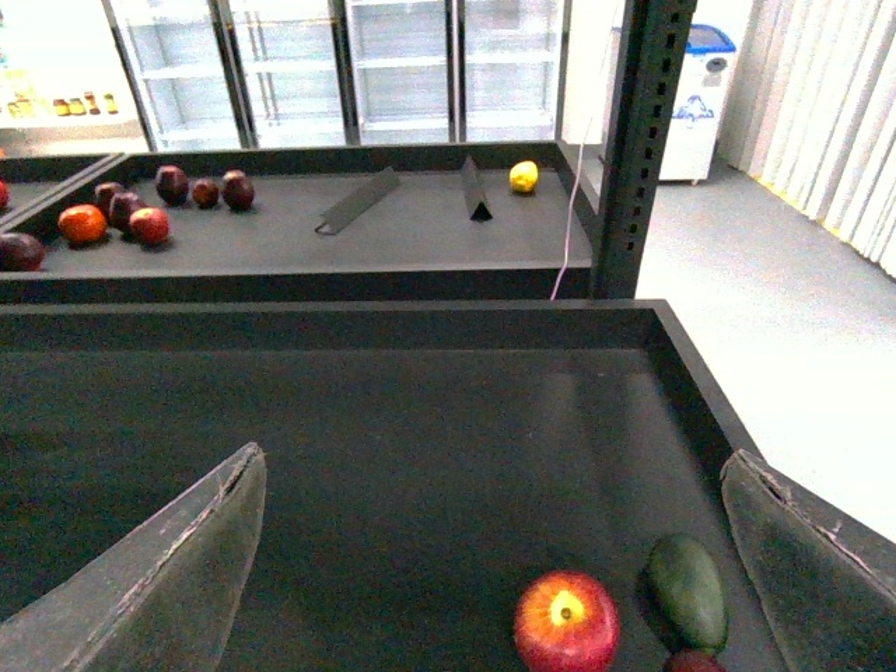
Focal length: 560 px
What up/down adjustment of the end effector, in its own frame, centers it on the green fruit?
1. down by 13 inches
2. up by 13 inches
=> 1
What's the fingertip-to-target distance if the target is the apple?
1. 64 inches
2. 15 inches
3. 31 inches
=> 2
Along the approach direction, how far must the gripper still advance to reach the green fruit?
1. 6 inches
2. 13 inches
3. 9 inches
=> 3
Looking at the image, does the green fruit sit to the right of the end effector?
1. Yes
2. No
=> 1
